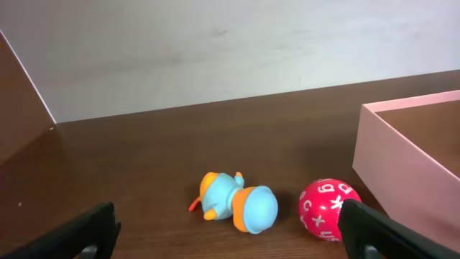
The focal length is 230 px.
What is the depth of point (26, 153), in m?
0.540
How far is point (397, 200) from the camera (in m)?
0.247
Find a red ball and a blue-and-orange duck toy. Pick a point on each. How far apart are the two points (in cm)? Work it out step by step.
Red ball: pixel (323, 196), depth ≈ 23.7 cm
Blue-and-orange duck toy: pixel (249, 203), depth ≈ 25.3 cm
Gap across the image ≈ 7.5 cm
Depth gap = 25.3 − 23.7 = 1.6 cm
Total distance = √(gap across the image² + depth gap²) = √(7.5² + 1.6²) = 7.7 cm
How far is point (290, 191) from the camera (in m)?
0.319
